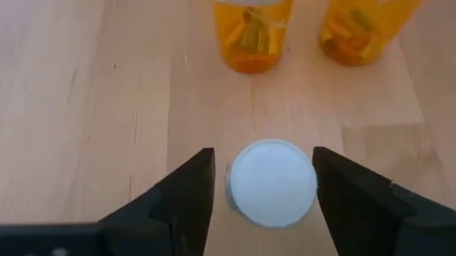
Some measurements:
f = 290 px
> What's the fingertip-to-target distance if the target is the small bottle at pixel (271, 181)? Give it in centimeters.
Something like 2.7 cm.
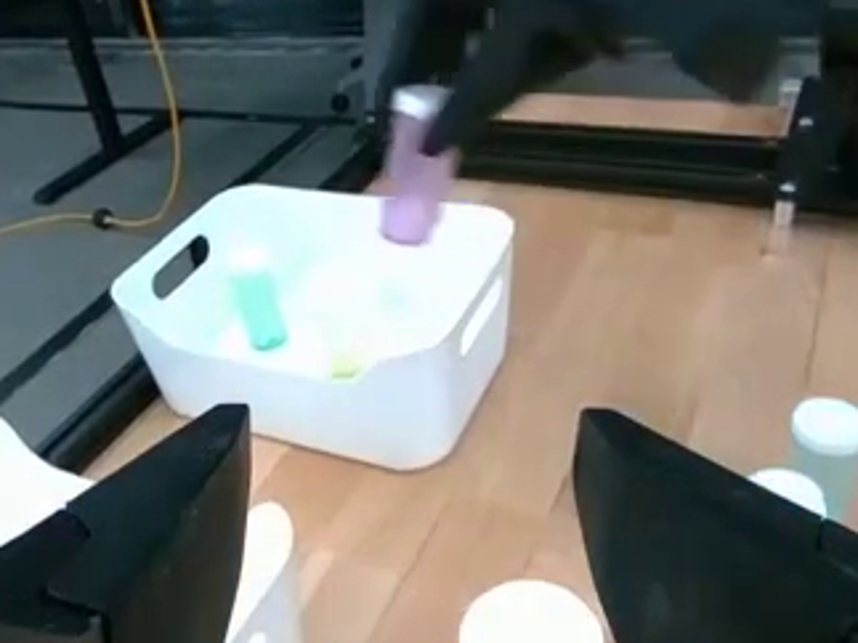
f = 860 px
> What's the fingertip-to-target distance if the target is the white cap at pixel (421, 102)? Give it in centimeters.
Something like 25.3 cm.
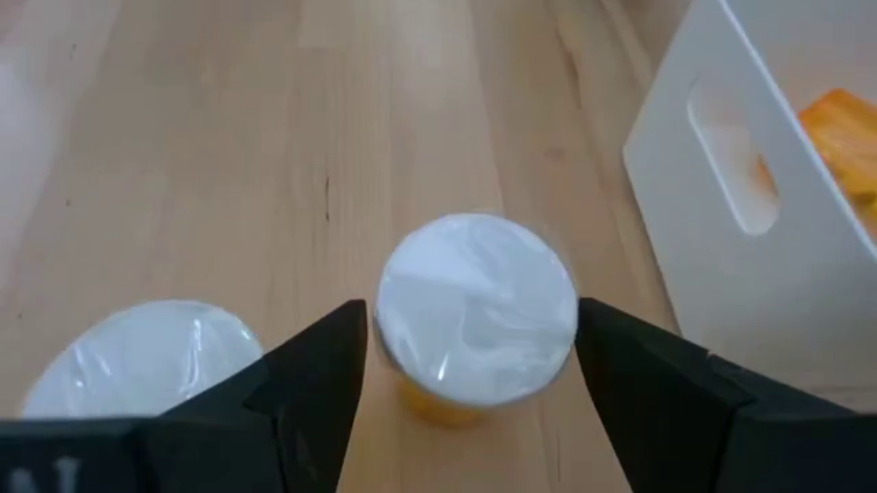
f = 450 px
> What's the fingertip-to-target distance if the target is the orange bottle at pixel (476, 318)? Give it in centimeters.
Something like 1.7 cm.
